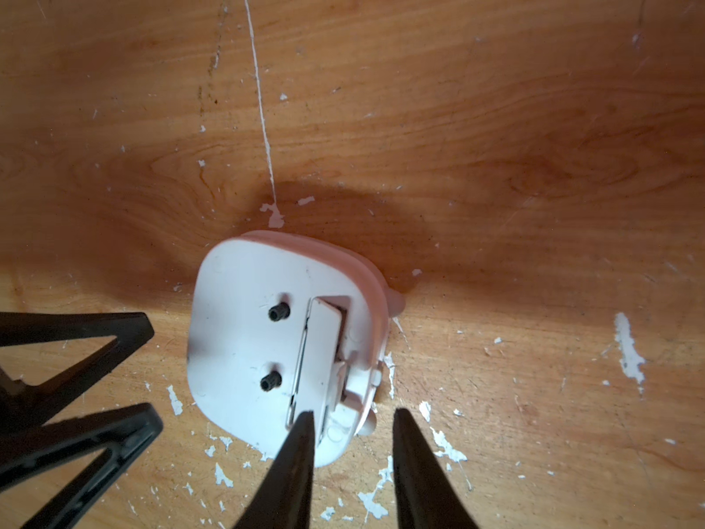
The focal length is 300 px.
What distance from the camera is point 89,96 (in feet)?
0.661

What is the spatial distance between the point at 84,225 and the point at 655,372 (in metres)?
0.341

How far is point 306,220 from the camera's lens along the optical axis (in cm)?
16.4

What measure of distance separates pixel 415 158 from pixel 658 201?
100mm

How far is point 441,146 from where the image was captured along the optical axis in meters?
0.140

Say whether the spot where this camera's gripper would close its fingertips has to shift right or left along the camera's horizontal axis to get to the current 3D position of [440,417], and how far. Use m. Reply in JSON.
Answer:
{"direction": "right", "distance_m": 0.044}

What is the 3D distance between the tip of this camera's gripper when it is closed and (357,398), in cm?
2.9

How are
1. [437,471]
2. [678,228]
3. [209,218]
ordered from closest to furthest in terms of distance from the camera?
[437,471]
[678,228]
[209,218]

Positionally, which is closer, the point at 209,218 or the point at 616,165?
the point at 616,165

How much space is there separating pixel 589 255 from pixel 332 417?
128 millimetres

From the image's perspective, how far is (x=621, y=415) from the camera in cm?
13.0

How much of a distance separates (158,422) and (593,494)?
19.4 cm

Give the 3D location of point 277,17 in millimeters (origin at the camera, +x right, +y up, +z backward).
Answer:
(-40, 124, -158)

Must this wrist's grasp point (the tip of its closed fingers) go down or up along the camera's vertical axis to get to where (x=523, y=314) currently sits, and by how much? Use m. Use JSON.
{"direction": "up", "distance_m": 0.027}

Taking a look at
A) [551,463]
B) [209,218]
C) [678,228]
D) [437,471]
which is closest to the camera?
[437,471]

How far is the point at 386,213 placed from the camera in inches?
5.93

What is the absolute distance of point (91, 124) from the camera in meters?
0.203

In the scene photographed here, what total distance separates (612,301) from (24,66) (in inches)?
15.59

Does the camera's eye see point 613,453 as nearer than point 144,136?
Yes

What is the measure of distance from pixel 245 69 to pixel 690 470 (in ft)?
0.907

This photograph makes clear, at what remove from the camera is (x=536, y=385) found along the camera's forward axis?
0.139 m

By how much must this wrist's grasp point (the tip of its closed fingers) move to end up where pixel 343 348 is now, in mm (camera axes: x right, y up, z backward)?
(-5, 17, -26)

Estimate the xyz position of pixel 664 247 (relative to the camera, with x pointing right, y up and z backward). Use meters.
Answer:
(0.128, 0.006, -0.120)

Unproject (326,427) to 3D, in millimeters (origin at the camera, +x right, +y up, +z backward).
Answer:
(-11, -64, -127)

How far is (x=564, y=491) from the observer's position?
14.0 cm

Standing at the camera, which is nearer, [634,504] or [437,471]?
[437,471]

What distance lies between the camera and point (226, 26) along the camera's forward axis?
167 mm
